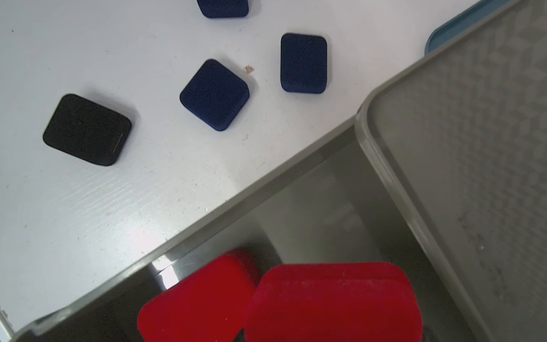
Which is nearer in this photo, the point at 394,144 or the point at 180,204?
the point at 394,144

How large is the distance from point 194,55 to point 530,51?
312 millimetres

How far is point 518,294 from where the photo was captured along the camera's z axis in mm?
98

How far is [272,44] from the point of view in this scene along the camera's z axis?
0.328 metres

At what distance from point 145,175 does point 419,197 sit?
290mm

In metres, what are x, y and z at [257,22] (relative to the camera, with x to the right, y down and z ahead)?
(-0.015, -0.163, 0.331)

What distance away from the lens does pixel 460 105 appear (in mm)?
107

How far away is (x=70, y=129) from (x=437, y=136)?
345 mm

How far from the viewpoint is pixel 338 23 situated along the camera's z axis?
328 millimetres

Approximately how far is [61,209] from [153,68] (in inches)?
6.60

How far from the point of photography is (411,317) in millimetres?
69

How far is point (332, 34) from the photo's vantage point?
327 mm

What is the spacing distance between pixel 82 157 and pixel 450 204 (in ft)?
1.113

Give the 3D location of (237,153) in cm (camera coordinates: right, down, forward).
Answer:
(-3.7, -1.7, 31.5)

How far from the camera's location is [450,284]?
0.099 meters

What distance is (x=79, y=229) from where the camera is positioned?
311 mm

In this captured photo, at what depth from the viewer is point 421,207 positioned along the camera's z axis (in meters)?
0.104

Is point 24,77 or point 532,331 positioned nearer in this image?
point 532,331

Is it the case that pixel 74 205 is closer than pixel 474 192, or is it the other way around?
pixel 474 192

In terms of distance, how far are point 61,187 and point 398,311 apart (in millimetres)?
352

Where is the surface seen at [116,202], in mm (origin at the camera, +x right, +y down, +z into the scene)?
(-162, 32, 313)
